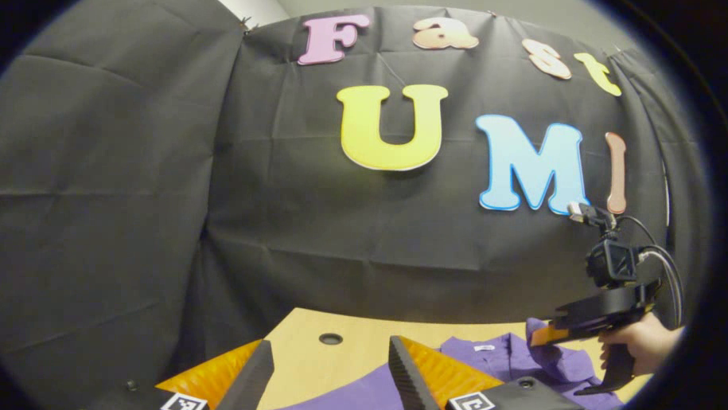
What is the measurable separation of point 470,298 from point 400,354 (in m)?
0.66

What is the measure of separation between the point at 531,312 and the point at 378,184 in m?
0.69

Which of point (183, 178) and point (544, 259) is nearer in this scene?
point (544, 259)

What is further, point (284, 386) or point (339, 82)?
point (339, 82)

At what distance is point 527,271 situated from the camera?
63.3 cm

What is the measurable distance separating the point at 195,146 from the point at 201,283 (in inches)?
24.34

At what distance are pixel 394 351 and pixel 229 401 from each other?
9.5 cm

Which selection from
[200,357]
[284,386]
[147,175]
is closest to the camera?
[284,386]

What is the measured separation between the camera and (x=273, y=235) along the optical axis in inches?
30.57

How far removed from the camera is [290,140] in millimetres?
806

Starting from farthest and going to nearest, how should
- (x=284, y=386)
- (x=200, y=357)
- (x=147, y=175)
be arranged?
(x=200, y=357), (x=147, y=175), (x=284, y=386)

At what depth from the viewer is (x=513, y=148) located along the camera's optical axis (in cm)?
66.4

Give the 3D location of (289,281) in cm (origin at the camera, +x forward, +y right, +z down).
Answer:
(75.3, -23.6, 27.7)

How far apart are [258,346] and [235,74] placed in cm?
120.5

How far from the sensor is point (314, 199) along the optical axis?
765 mm

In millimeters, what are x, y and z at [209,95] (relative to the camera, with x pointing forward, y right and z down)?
(821, -612, -539)

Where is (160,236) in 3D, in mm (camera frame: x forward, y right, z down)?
(625, -656, 104)

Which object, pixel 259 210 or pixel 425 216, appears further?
pixel 259 210

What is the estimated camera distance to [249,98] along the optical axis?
0.87 m

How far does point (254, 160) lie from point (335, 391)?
0.81 metres

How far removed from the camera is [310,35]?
2.863ft

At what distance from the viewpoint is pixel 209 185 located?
33.72 inches

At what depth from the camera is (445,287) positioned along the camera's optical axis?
0.67 metres
